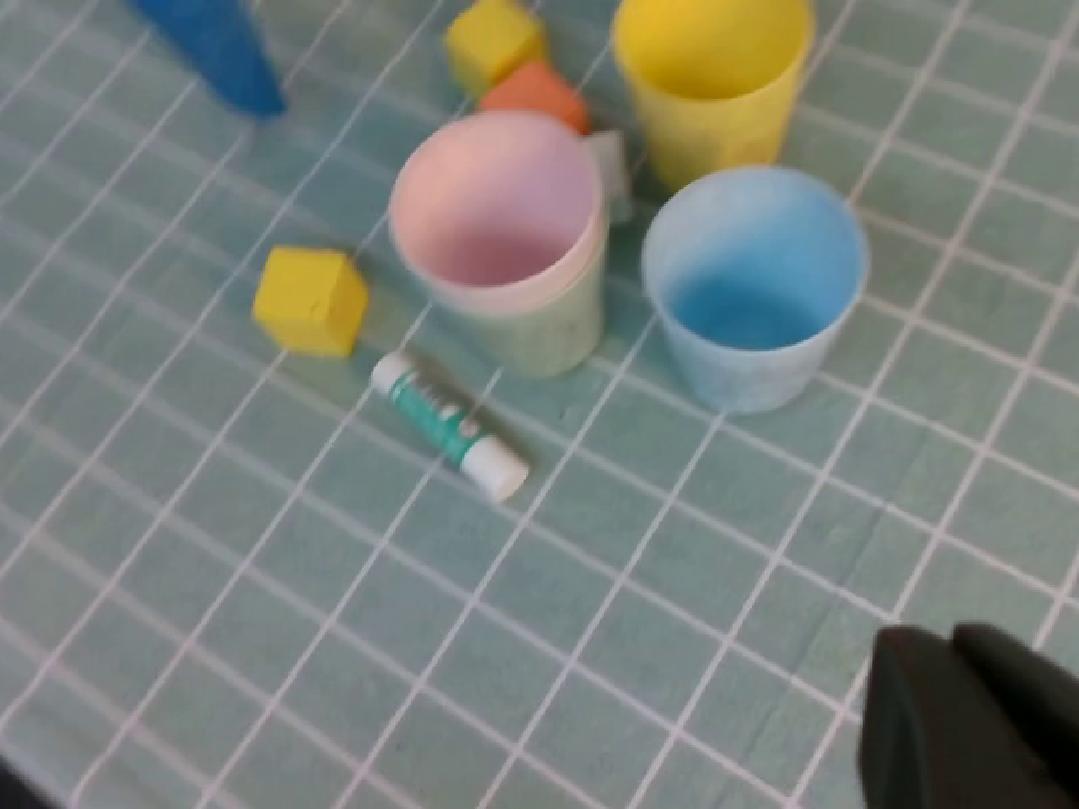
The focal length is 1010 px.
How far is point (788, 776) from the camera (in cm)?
39.1
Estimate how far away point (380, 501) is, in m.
0.457
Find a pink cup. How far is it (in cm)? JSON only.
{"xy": [496, 203], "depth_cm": 42.9}
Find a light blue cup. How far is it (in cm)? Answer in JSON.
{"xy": [754, 262], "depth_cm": 42.7}
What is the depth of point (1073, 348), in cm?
43.4
